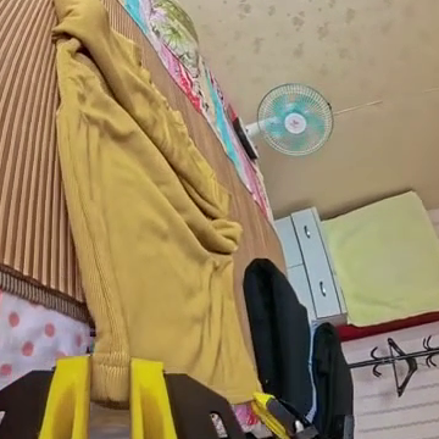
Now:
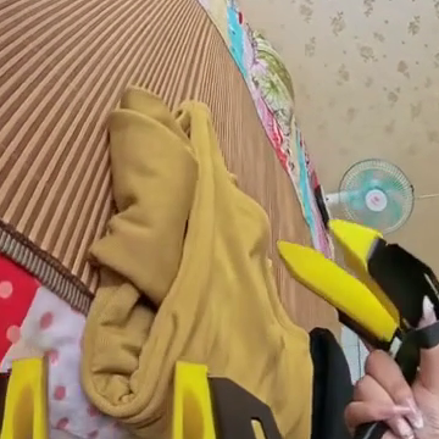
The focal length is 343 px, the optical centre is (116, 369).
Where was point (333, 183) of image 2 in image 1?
[250, 113]
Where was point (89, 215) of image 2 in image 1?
[27, 216]
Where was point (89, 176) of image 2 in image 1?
[19, 180]
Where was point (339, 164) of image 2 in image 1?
[253, 93]
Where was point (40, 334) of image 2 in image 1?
[12, 332]
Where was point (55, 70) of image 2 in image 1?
out of view
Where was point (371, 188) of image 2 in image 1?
[288, 112]
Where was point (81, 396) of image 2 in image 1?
hidden
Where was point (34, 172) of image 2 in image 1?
out of view
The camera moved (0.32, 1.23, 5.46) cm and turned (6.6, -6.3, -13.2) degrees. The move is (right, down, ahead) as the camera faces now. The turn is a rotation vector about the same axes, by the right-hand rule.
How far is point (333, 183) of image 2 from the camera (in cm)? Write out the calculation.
Match in image 1: (250, 113)
Lens distortion: too large to triangulate
Depth ≈ 229.2 cm
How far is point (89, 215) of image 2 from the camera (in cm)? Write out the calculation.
Match in image 1: (27, 216)
Lens distortion: too large to triangulate
Depth ≈ 31.1 cm
